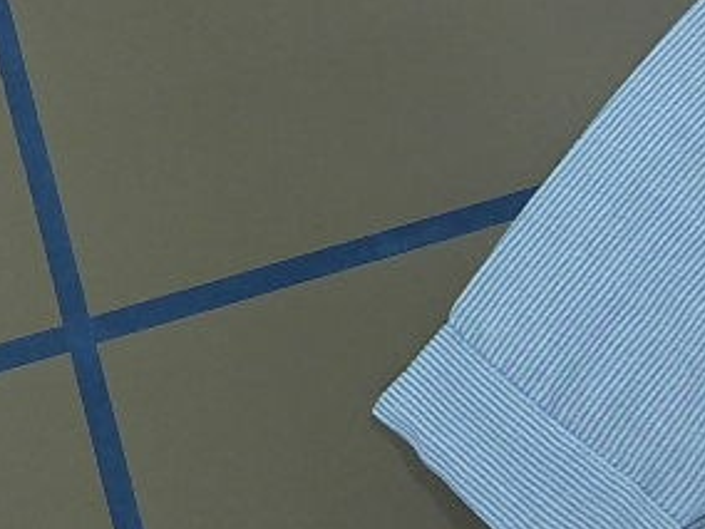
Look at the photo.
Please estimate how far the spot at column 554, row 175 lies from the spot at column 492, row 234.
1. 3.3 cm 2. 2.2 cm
1

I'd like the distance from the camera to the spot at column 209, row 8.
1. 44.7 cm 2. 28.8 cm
1

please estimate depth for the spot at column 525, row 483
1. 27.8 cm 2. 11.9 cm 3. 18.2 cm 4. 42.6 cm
4

